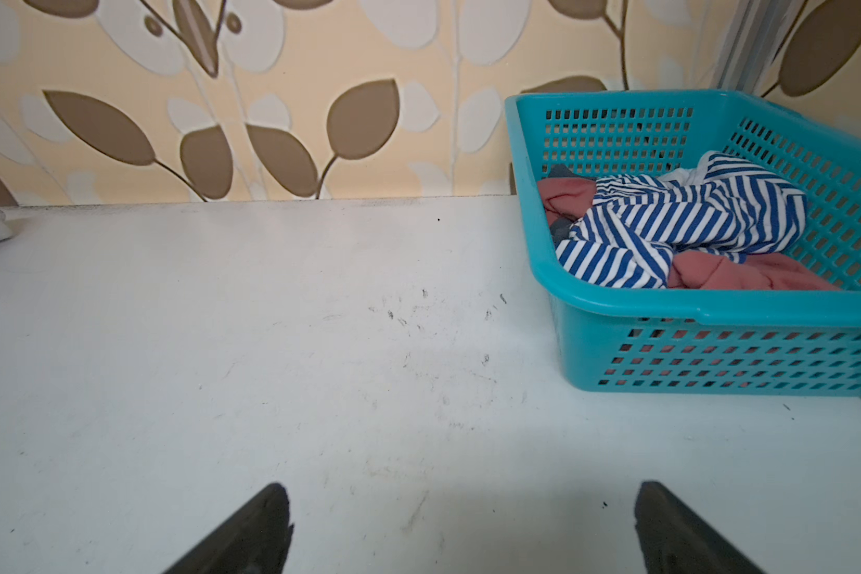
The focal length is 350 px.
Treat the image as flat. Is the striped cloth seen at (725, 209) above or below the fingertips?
Above.

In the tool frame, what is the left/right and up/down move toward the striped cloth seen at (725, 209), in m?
0.210 m right / 0.026 m up.

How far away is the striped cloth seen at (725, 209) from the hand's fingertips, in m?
Approx. 0.298 m.

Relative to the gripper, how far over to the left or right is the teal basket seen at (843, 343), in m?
0.188 m right.

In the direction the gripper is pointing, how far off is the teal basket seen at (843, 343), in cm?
Approx. 8.0 cm.

